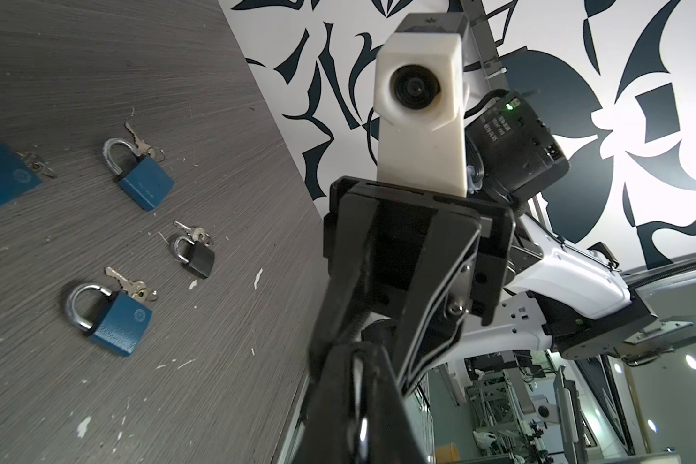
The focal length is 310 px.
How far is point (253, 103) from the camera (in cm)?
60.9
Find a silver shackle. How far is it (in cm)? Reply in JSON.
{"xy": [113, 141], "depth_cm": 30.5}
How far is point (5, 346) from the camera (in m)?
0.201
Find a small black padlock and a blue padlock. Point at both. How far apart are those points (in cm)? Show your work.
Small black padlock: pixel (197, 260), depth ≈ 34.9 cm
Blue padlock: pixel (147, 184), depth ≈ 31.8 cm
Difference across the image ≈ 8.7 cm
Depth difference = 34.9 − 31.8 = 3.1 cm
Straight-line distance = √(difference across the image² + depth difference²) = √(8.7² + 3.1²) = 9.2 cm
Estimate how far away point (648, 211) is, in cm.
66.4
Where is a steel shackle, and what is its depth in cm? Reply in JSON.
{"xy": [75, 319], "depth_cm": 23.3}
